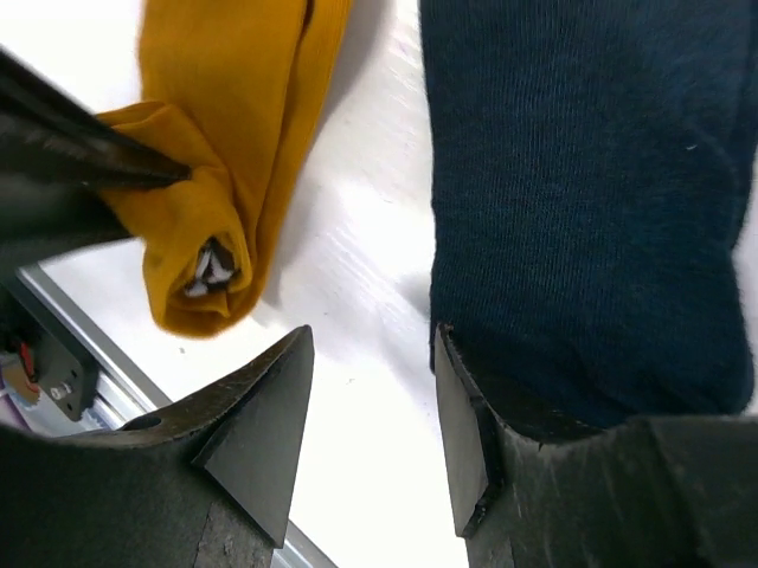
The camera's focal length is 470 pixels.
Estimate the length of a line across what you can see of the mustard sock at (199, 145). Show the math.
Real span ≈ 8.1 cm
Opposite edges: (105, 115), (296, 177)
Span in the image = sqrt((296 - 105)^2 + (177 - 115)^2) = 201 px
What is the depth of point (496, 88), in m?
0.13
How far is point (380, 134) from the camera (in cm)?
16.2
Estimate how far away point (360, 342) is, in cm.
19.7
